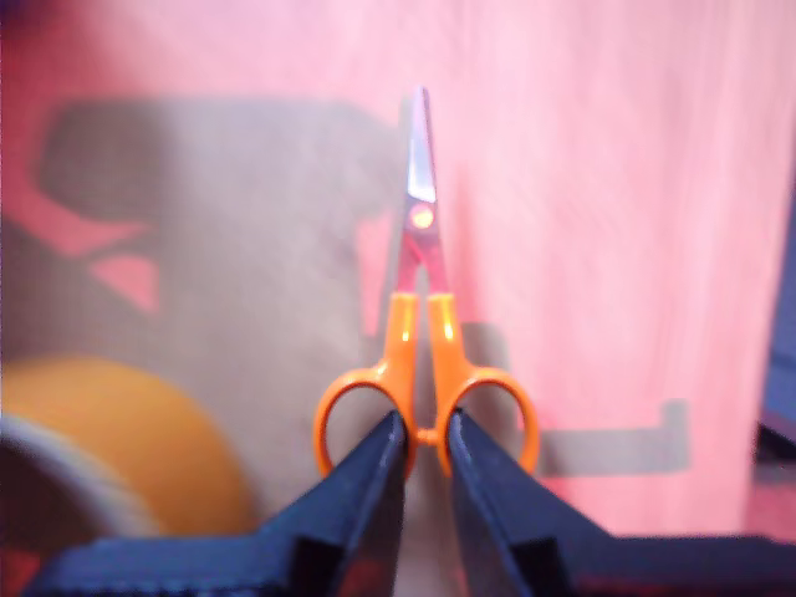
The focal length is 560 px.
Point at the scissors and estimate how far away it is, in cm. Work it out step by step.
Pixel: (391, 376)
Edge pixels: (416, 90), (426, 444)
Apparent size = √((426 - 416)² + (444 - 90)²) = 354 px
Actual size ≈ 8.6 cm
Distance from the camera = focal length × actual size / apparent size = 560 × 8.6 / 354 = 13.6 cm
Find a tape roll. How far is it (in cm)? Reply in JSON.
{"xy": [108, 448], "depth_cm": 10.4}
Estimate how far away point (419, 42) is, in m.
0.142
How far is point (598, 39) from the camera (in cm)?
14.2
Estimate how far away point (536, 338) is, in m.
0.147
